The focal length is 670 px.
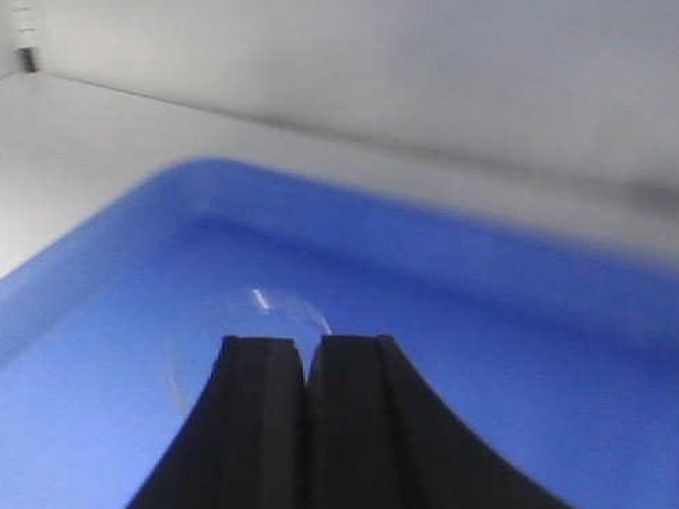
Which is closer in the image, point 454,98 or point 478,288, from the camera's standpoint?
point 478,288

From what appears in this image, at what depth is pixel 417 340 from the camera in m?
0.327

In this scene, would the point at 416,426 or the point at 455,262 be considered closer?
the point at 416,426

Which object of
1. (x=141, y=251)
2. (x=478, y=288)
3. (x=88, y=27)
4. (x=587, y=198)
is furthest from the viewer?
(x=88, y=27)

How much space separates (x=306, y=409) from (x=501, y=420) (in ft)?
0.704

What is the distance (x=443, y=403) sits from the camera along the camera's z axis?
0.094 metres

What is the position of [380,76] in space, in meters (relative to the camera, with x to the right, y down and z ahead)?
(0.029, -0.126, 0.469)

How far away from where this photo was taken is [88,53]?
0.595m

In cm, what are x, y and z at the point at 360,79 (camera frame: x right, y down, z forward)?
(1.5, -12.6, 47.8)

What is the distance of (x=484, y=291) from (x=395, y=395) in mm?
268

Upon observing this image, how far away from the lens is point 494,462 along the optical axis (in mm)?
80

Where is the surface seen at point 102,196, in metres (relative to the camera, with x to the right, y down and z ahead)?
(-0.161, -0.039, 0.447)

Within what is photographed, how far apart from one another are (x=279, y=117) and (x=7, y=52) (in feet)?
0.984

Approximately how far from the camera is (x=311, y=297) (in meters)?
0.354

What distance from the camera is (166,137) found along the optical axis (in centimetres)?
51.4

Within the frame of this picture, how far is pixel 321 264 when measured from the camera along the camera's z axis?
1.233 ft

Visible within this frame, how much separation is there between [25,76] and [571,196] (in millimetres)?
509

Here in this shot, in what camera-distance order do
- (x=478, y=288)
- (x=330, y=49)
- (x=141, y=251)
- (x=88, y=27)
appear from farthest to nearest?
(x=88, y=27)
(x=330, y=49)
(x=141, y=251)
(x=478, y=288)

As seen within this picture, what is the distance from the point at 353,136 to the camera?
1.668 feet

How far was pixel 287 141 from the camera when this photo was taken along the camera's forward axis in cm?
50.1

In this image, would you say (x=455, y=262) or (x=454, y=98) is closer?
(x=455, y=262)

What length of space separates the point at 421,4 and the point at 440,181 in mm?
115

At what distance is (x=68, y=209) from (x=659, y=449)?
0.358 metres
